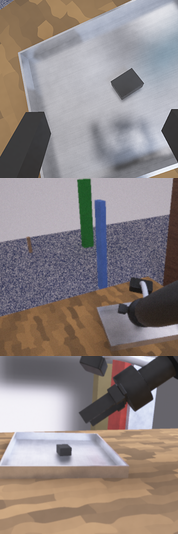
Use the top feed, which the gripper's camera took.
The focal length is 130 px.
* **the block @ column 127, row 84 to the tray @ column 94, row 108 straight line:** 0.053 meters
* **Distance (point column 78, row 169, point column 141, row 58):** 0.162 meters
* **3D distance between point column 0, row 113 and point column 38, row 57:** 0.106 meters
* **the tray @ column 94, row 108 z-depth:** 0.170 meters
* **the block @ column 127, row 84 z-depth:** 0.150 meters
